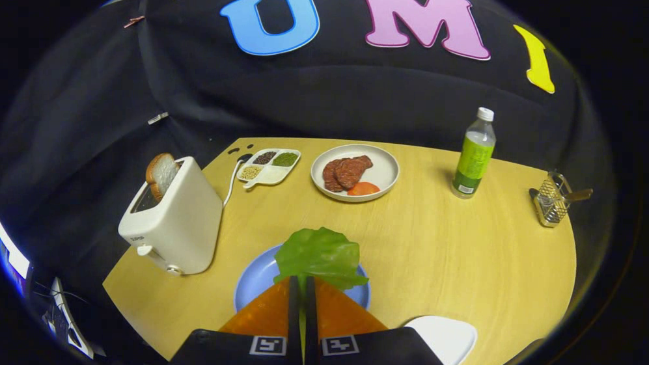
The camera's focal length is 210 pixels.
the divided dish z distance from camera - 21.4 inches
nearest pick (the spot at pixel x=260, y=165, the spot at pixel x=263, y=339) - the spot at pixel x=263, y=339
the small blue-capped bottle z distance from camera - no small blue-capped bottle visible
